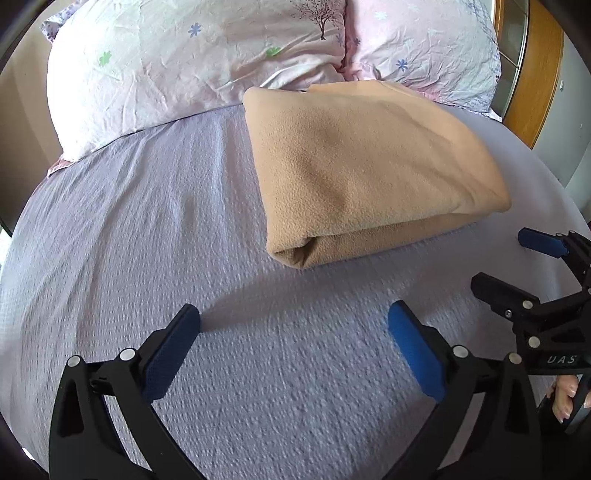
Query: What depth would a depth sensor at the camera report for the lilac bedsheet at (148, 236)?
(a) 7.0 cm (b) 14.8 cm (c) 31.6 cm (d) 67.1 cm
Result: b
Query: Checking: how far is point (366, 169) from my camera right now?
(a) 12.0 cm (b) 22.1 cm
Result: a
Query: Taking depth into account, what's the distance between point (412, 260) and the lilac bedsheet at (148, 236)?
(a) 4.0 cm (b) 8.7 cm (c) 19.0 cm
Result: c
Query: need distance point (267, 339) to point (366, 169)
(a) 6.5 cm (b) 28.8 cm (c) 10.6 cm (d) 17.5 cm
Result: c
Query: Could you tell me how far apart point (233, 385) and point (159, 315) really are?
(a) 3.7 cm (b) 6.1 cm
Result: b
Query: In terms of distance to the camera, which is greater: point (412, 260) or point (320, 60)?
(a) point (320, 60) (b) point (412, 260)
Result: a
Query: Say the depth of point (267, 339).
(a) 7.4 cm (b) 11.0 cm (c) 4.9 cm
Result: b
